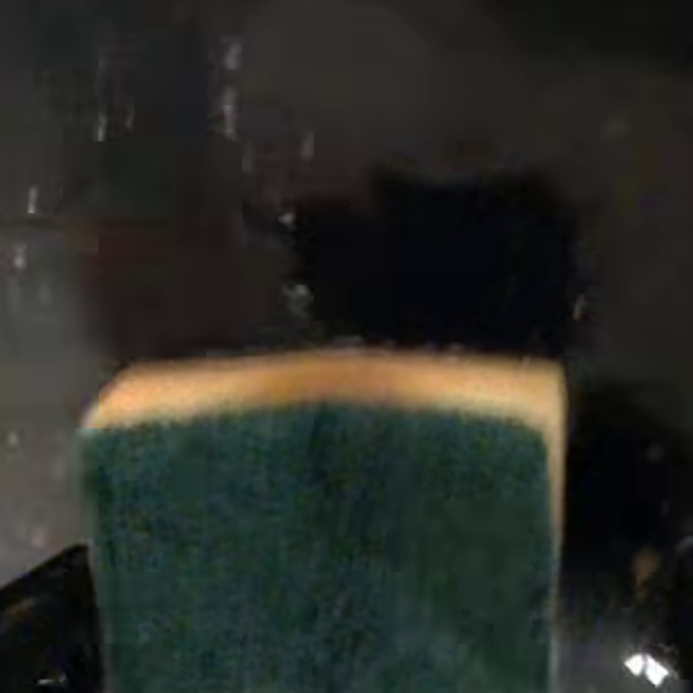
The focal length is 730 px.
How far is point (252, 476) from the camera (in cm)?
7.8
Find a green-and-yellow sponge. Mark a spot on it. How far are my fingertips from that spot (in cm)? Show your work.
Where the fingertips would meet: at (385, 589), depth ≈ 9.5 cm
Green-and-yellow sponge: at (319, 532), depth ≈ 7.9 cm
Ahead = object depth − fingertip depth = 7.9 − 9.5 = -1.6 cm
Right of the fingertips ≈ -0.7 cm
Down from the fingertips ≈ -1.2 cm
Total distance = √(ahead² + right² + down²) = √((-1.6)² + (-0.7)² + (-1.2)²) = 2.1 cm
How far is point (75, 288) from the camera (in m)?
0.10
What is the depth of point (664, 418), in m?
0.10
